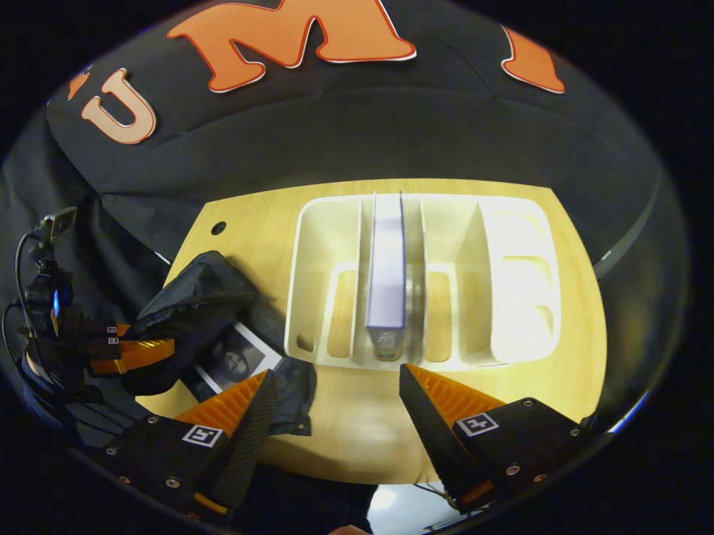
What is the depth value of the surface at (374, 122)? Use millimeters. No need to be exact. Return JSON. -> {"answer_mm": 370}
What's the camera depth reading for the surface at (480, 284)? Use millimeters. No need to be exact. Return JSON. -> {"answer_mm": 275}
Based on this photo, what's the distance between the surface at (480, 284) and the surface at (370, 95)? Use millimeters. No need to be exact. Return JSON. -> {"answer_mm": 377}
